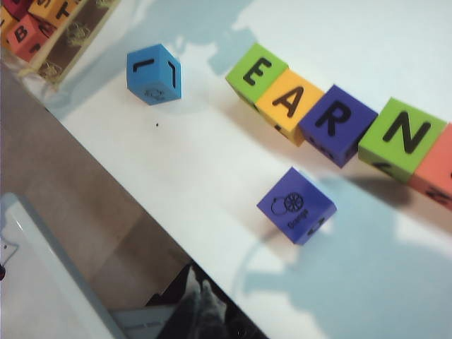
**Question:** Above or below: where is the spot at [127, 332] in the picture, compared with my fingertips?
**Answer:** Below

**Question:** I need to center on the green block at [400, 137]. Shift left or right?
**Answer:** Right

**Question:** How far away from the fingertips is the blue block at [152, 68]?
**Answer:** Approx. 362 mm

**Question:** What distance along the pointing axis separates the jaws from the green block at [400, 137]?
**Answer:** Approx. 196 mm

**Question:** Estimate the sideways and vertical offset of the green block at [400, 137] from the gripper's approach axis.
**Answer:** Right by 154 mm, down by 43 mm

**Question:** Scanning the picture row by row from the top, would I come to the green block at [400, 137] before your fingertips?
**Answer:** Yes

